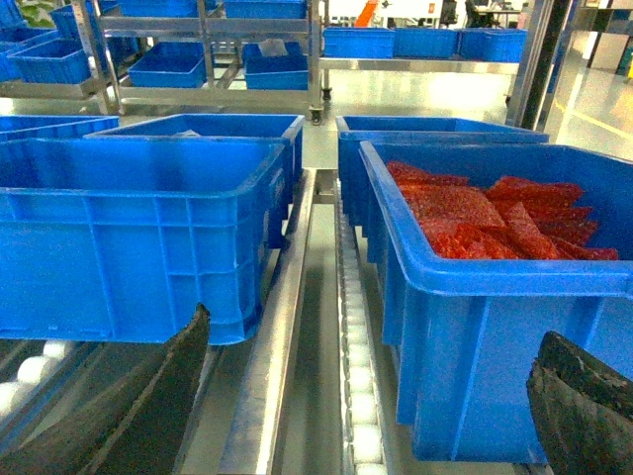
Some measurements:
The distance of the blue crate seen at <496, 298> from the surface at <525, 82> is about 823 mm.
The distance of the surface at <442, 333> from the surface at <532, 20> is about 882 mm.
The distance of the surface at <174, 285> from the surface at <415, 192> is about 365 mm.
The distance of the surface at <152, 261> from the surface at <167, 421> is about 310 mm.
When the surface at <152, 261> and the blue crate seen at <496, 298> are compared by distance to the camera, the closer is the blue crate seen at <496, 298>.
The estimated depth of the surface at <525, 82> from the camera is 861 mm.
